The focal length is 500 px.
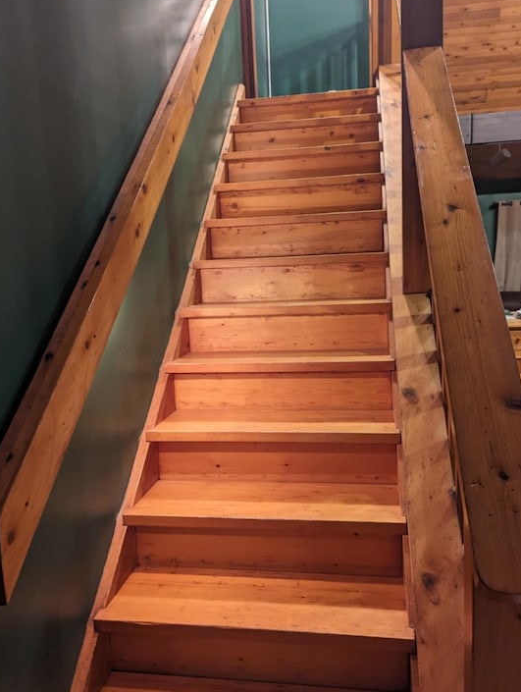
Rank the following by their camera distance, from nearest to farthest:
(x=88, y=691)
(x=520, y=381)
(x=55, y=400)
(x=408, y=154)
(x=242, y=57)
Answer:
1. (x=520, y=381)
2. (x=55, y=400)
3. (x=88, y=691)
4. (x=408, y=154)
5. (x=242, y=57)

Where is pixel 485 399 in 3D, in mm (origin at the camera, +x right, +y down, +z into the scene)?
(372, 87, 816)

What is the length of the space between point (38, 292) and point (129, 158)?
2.31 ft

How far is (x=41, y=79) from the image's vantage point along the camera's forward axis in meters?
1.21

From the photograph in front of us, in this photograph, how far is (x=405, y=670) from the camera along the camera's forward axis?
1265 millimetres

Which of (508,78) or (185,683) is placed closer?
(185,683)

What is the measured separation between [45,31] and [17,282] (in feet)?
2.11

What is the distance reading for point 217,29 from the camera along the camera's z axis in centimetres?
264

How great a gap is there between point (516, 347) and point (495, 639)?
325 cm

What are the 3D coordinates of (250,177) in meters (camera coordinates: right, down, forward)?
(-0.06, -1.01, 2.95)

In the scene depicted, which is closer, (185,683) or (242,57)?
(185,683)

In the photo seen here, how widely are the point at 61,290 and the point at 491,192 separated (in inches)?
259

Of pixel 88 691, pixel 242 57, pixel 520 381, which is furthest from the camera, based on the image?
pixel 242 57

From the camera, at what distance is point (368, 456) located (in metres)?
1.60

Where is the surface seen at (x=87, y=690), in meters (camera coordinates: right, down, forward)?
(-0.43, 0.87, 1.30)

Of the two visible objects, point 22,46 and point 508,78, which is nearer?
point 22,46

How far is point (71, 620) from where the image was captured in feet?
4.27

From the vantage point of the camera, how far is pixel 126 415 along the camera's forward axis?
5.33 feet

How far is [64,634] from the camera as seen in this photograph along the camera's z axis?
127cm

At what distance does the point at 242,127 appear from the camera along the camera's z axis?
3273mm

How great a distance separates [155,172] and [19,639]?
1352 mm

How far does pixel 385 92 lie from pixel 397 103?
188mm

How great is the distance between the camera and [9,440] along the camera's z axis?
102 centimetres
